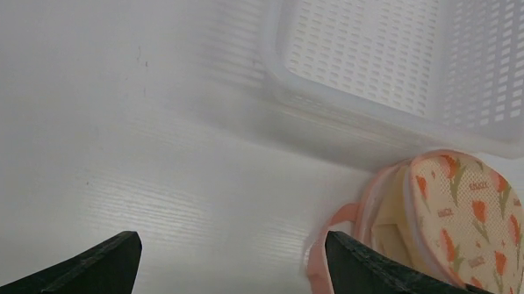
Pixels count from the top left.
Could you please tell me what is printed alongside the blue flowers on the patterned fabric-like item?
The flowers on it are actually orange-red rather than blue, and they have green stems or leaves.
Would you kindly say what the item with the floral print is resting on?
It is resting on a plain, light-coloured surface.
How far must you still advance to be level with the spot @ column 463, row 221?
~4.4 inches
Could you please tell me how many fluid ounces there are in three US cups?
24 US fluid ounces.
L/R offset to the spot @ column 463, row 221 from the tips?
8.7 inches to the right
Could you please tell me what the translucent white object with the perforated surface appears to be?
It appears to be a plastic basket or bin.
